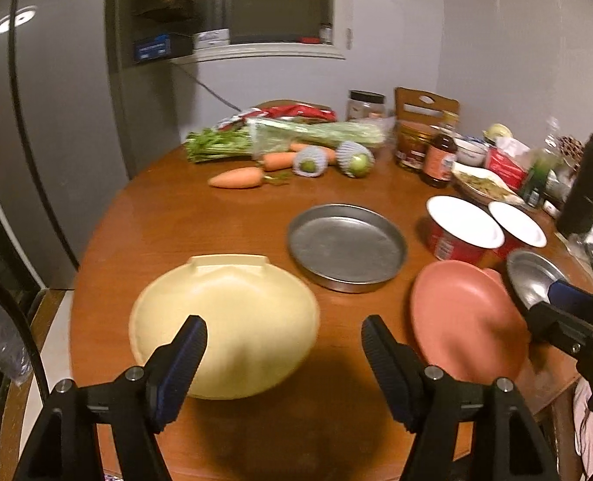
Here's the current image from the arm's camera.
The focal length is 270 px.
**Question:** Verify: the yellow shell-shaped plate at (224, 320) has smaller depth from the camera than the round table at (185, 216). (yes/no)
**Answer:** yes

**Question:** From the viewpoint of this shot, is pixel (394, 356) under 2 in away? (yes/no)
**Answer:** no

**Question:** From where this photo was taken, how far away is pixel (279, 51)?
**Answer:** ~113.6 cm

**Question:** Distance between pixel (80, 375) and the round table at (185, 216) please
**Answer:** ~25.6 cm

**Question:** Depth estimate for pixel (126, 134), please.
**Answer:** ~73.6 cm

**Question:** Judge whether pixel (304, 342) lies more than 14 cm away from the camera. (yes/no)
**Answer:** yes

